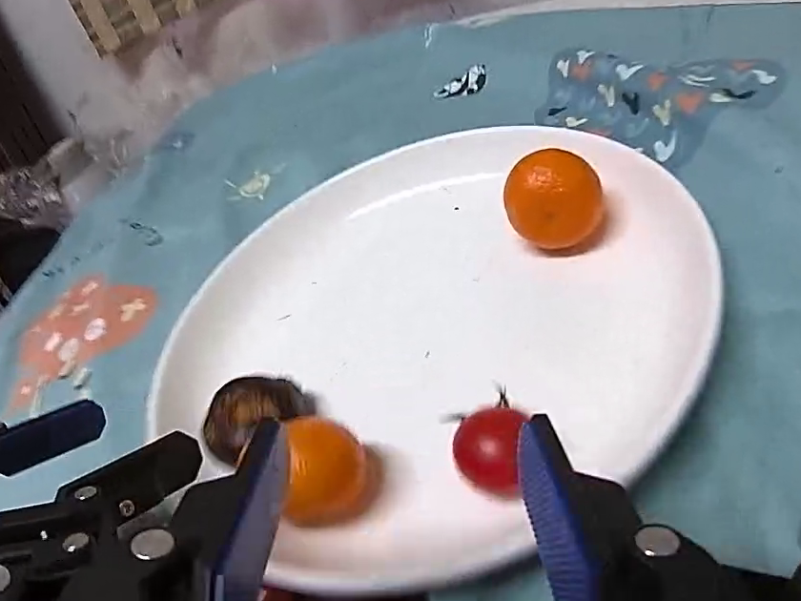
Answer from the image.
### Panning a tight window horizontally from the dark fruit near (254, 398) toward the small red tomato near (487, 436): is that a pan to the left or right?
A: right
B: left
A: right

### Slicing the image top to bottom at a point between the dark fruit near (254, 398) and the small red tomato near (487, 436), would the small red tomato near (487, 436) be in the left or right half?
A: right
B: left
A: right

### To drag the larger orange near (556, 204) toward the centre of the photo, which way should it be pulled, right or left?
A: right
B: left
B: left

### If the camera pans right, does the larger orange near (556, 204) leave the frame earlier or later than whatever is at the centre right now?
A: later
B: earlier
A: later

